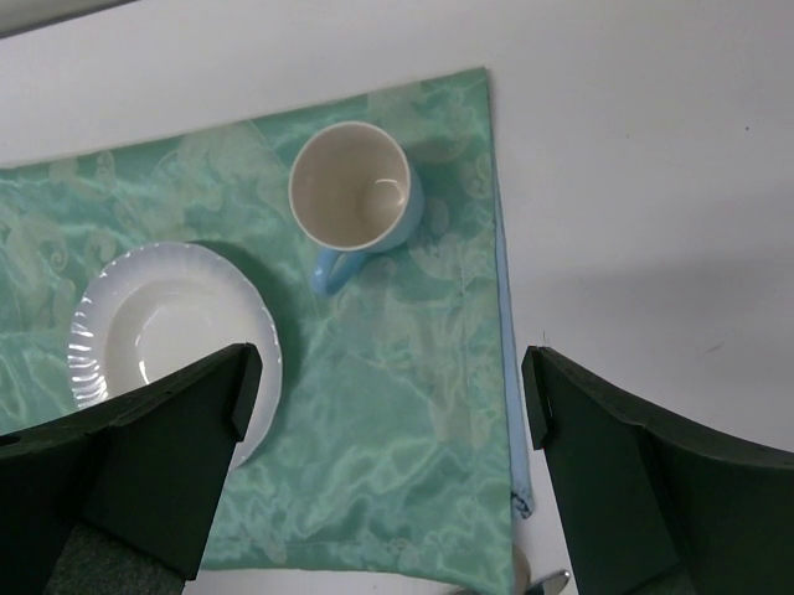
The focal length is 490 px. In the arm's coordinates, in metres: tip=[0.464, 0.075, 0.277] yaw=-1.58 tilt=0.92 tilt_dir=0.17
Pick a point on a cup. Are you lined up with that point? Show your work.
Cup: pixel (355, 189)
Going straight down, the gripper lands at: (473, 326)
Offset right in the image ≈ -0.093 m
Offset up in the image ≈ 0.111 m
Image right, in the arm's axes = (cos(yaw), sin(yaw)) = (cos(-1.58), sin(-1.58)) = (-0.009, -1.000)
Image up, in the arm's axes = (-sin(yaw), cos(yaw)) = (1.000, -0.009)
Move = offset right × image right + offset up × image up = -0.093 × (-0.009, -1.000) + 0.111 × (1.000, -0.009) = (0.112, 0.092) m
Target = tip + move = (0.464, 0.075) + (0.112, 0.092) = (0.576, 0.167) m
Length of the move = √(0.112² + 0.092²) = 0.145 m
Lined up (within 0.02 m)? 0.145 ≥ 0.02, so no
